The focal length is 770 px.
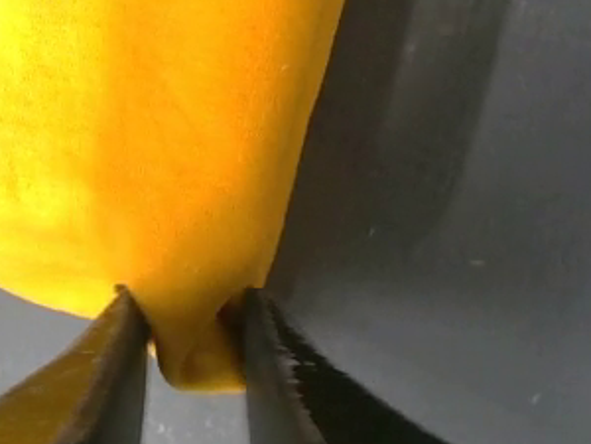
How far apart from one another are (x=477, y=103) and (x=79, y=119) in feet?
0.21

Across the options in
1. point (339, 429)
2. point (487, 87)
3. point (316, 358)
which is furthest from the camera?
point (487, 87)

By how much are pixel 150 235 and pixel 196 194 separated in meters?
0.01

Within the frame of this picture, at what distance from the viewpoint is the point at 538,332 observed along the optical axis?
0.14m

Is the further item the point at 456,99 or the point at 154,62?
the point at 456,99

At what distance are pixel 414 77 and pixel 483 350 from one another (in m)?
0.05

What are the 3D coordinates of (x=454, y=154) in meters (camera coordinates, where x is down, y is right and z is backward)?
(-0.012, 0.027, -0.135)

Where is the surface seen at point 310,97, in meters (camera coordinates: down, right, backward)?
(-0.019, 0.002, -0.118)

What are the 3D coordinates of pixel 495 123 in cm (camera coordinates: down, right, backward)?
(-1.6, 3.3, -13.1)

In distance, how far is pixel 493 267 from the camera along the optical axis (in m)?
0.14

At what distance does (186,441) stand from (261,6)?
0.12 metres

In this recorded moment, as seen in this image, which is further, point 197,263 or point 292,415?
point 197,263

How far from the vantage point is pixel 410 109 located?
13.6 cm

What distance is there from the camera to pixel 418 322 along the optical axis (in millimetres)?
148

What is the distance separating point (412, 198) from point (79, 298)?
0.06m

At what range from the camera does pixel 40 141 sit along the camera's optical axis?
0.399ft

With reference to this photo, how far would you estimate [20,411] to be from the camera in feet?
0.28

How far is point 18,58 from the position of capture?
11.8 centimetres

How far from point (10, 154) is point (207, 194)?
36 mm

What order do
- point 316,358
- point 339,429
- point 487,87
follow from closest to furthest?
point 339,429 < point 316,358 < point 487,87

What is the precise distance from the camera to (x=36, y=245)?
5.19 inches

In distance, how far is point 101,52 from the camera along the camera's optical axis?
0.11 m

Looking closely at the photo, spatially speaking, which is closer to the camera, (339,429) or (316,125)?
(339,429)
